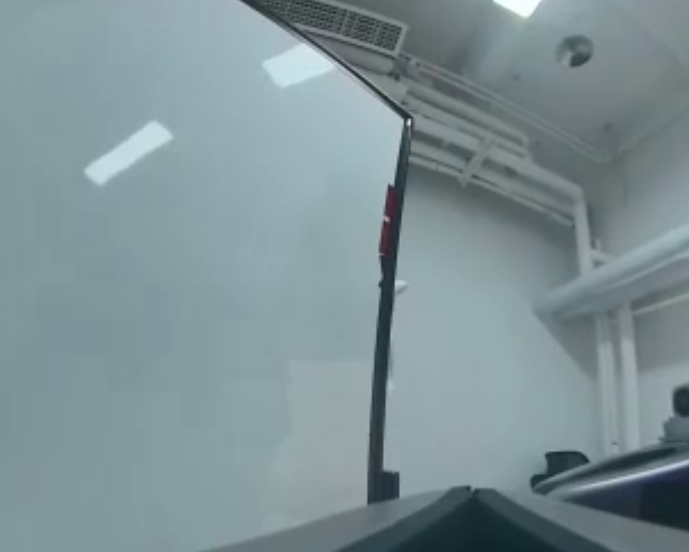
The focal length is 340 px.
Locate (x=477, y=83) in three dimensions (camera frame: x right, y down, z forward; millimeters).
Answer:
(739, -1227, 1921)

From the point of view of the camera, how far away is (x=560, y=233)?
7.446ft

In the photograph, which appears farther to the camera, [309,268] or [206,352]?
[309,268]

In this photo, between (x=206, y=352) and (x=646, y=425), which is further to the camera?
(x=646, y=425)

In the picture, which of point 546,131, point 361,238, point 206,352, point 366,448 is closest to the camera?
point 206,352

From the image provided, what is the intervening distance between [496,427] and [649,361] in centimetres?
104.6

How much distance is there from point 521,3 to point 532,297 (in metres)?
1.72

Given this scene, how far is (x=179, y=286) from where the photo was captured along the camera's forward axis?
1.107ft

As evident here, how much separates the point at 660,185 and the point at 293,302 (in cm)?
225.3

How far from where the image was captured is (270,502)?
31.9 centimetres

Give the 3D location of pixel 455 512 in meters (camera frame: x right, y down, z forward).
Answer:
(0.028, 0.068, 0.082)

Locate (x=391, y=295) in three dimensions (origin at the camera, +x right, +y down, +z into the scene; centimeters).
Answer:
(6.3, 2.6, 47.5)

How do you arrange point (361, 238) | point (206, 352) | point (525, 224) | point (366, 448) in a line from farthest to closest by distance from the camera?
point (525, 224) → point (361, 238) → point (366, 448) → point (206, 352)

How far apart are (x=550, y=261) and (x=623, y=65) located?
1428 millimetres

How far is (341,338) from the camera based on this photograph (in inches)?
16.47

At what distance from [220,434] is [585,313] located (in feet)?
7.25

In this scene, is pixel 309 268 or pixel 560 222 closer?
pixel 309 268

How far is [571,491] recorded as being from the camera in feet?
0.32

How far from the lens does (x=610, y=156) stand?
1.90 meters

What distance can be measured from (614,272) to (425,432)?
1.34 meters

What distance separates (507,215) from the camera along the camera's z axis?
2.29m

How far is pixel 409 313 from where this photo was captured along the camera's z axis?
189.4cm

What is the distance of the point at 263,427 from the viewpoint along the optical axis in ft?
1.12
